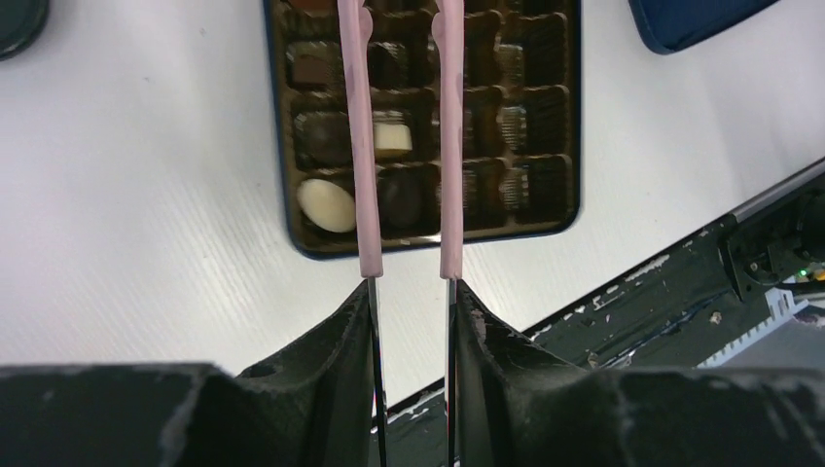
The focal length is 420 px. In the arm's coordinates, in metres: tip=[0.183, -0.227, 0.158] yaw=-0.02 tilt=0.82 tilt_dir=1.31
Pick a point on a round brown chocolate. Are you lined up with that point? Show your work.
Round brown chocolate: at (399, 185)
Spot straight below the gripper: (362, 244)
Offset right in the picture: about 0.020 m
Offset up in the picture: about 0.039 m
Picture right, in the arm's axes = (cos(yaw), sin(yaw)) = (cos(-0.02), sin(-0.02)) = (1.000, -0.020)
Picture up, in the arm's axes = (-sin(yaw), cos(yaw)) = (0.020, 1.000)
Move = offset right * picture right + offset up * picture up = 0.020 * (1.000, -0.020) + 0.039 * (0.020, 1.000) = (0.021, 0.039) m
New position = tip + move = (0.183, -0.227) + (0.021, 0.039) = (0.204, -0.188) m
Distance to move = sqrt(0.021^2 + 0.039^2) = 0.044 m
Lined up (within 0.02 m)? 0.044 >= 0.02, so no
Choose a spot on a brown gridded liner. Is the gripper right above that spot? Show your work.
Brown gridded liner: at (522, 46)
Spot straight below the gripper: (362, 244)
Offset right in the picture: about 0.099 m
Offset up in the picture: about 0.127 m
Picture right, in the arm's axes = (cos(yaw), sin(yaw)) = (cos(-0.02), sin(-0.02)) = (1.000, -0.020)
Picture up, in the arm's axes = (-sin(yaw), cos(yaw)) = (0.020, 1.000)
Move = offset right * picture right + offset up * picture up = 0.099 * (1.000, -0.020) + 0.127 * (0.020, 1.000) = (0.102, 0.125) m
New position = tip + move = (0.183, -0.227) + (0.102, 0.125) = (0.285, -0.102) m
Distance to move = sqrt(0.102^2 + 0.125^2) = 0.161 m
Lined up (within 0.02 m)? 0.161 >= 0.02, so no
